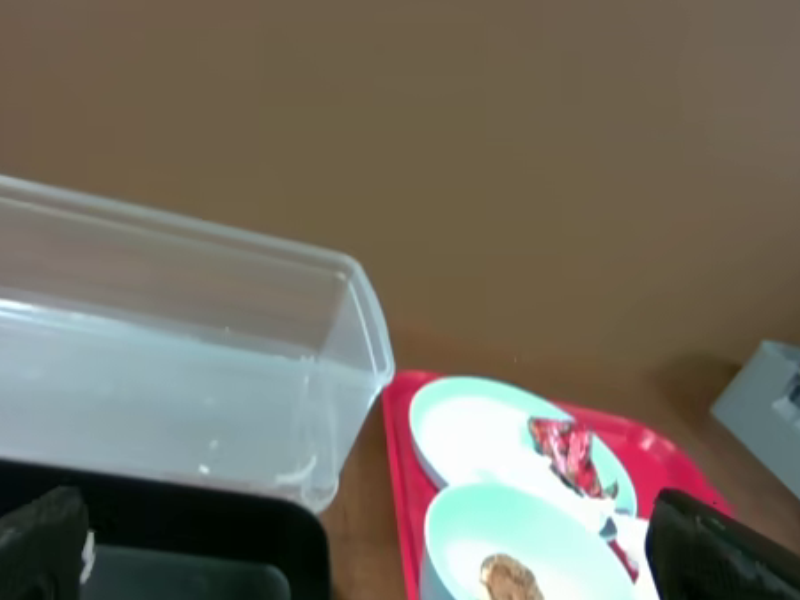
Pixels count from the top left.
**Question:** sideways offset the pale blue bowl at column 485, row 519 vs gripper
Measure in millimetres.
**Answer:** Right: 70 millimetres.

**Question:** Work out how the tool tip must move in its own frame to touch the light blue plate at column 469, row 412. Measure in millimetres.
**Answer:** Right: 83 millimetres, down: 226 millimetres and forward: 344 millimetres.

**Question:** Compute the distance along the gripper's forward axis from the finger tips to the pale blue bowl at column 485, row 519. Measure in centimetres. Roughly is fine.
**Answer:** 20 centimetres.

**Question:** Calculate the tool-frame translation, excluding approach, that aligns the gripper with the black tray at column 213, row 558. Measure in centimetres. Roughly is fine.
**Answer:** Left: 8 centimetres and down: 18 centimetres.

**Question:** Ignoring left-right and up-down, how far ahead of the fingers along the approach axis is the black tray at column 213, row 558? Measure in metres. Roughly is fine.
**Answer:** 0.15 metres.

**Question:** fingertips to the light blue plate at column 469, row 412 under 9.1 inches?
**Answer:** Nope.

